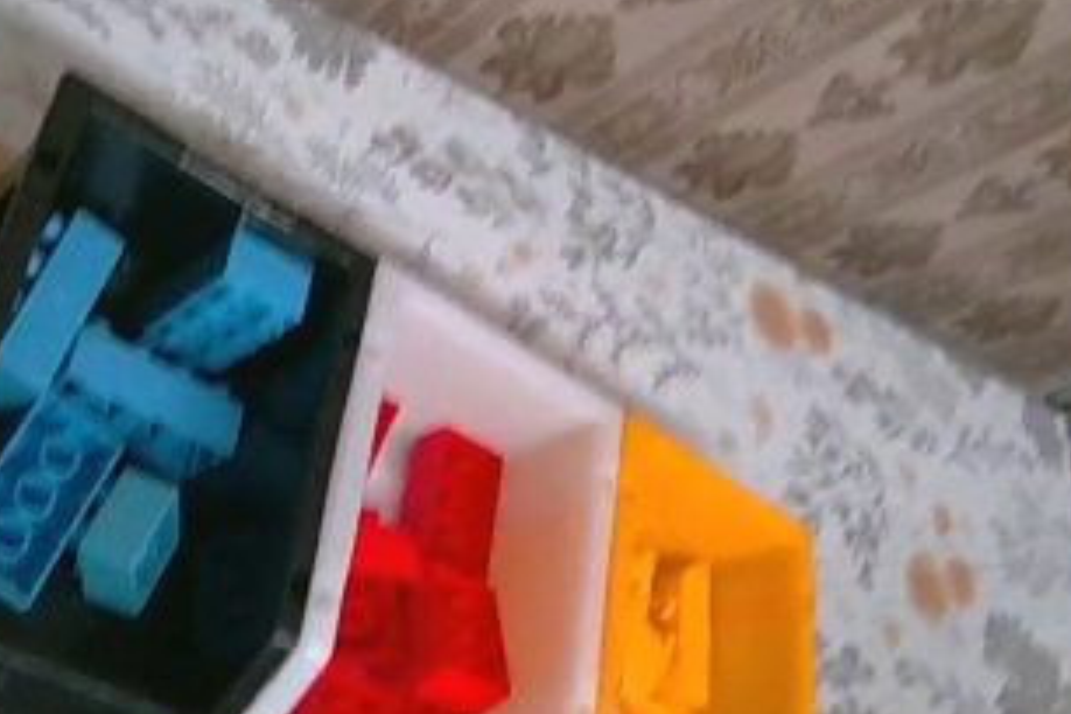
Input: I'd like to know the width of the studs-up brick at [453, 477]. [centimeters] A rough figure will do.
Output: About 4 centimeters.
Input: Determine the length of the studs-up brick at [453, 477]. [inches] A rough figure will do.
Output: About 2 inches.
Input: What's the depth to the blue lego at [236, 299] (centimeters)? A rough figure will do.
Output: About 44 centimeters.
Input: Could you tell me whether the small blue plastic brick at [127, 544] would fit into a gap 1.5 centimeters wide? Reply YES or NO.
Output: NO.
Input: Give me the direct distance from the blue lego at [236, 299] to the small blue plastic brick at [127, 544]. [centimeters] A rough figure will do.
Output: About 9 centimeters.
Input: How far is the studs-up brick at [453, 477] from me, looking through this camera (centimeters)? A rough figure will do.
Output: About 53 centimeters.
